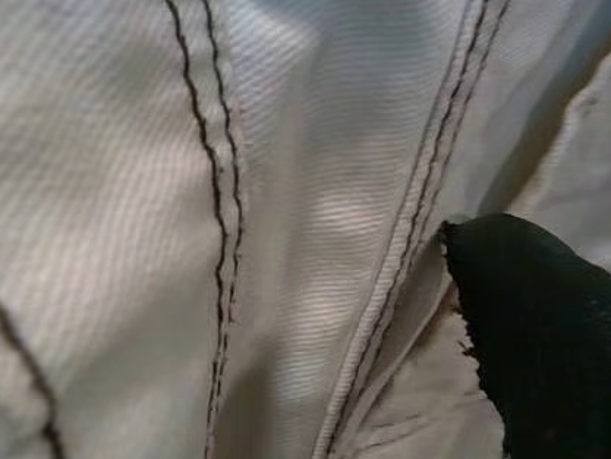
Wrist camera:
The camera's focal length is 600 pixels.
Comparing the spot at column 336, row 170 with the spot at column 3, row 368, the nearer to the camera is the spot at column 3, row 368.
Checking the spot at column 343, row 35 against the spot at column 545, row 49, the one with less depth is the spot at column 343, row 35.
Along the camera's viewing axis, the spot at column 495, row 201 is 4.2 inches out.
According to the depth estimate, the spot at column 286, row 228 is 3.2 inches from the camera.
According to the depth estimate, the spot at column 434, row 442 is 5.3 inches from the camera.
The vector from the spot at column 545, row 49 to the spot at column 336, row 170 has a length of 1.5 inches.
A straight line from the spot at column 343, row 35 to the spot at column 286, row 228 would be 1.0 inches long.
